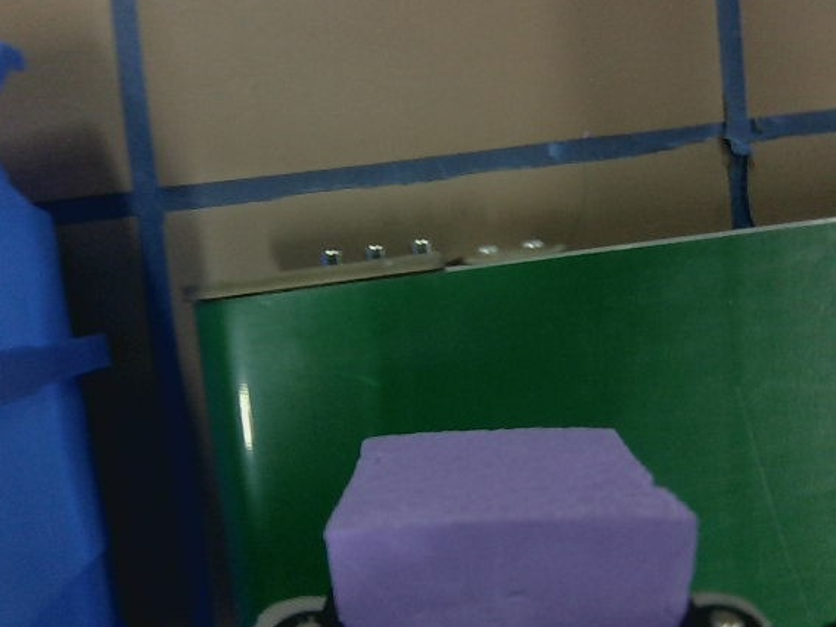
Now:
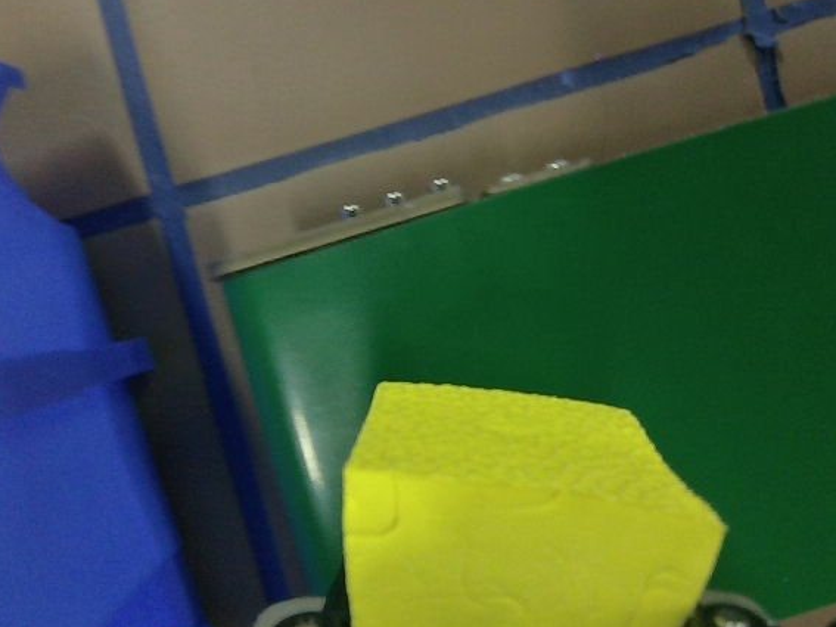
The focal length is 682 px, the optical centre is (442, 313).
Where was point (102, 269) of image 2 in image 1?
[70, 258]
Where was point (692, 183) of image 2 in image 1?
[655, 283]
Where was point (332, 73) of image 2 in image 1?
[332, 105]
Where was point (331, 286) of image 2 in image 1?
[303, 326]
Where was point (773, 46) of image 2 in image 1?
[747, 154]
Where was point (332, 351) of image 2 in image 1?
[294, 388]
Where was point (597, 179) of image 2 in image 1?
[570, 265]
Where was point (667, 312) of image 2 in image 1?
[614, 397]
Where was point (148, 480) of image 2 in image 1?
[86, 476]
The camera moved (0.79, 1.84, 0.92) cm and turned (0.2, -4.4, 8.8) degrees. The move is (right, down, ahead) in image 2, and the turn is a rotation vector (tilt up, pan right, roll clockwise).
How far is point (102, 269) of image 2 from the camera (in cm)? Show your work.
In image 1: (70, 258)
Lens distortion: small
With the camera's turn undone = (70, 258) rotated by (-0.2, 4.4, -8.8) degrees = (132, 314)
Shift in y = 314 - 269 = 45 px
Pixels from centre = 314 - 313 = 1 px
Depth = (focal length * move down - pixels from centre * move ahead) / shift = (682 * 1.84 - 1 * 0.92) / 45 = (1254.88 - 0.92) / 45 = 1253.96 / 45 = 27.9 cm
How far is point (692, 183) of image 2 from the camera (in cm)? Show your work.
In image 1: (655, 283)
Lens distortion: small
With the camera's turn undone = (655, 283) rotated by (-0.2, 4.4, -8.8) degrees = (707, 247)
Shift in y = 247 - 183 = 64 px
Pixels from centre = 247 - 313 = -66 px
Depth = (focal length * move down - pixels from centre * move ahead) / shift = (682 * 1.84 - (-66) * 0.92) / 64 = (1254.88 - (-60.72)) / 64 = 1315.6 / 64 = 20.6 cm
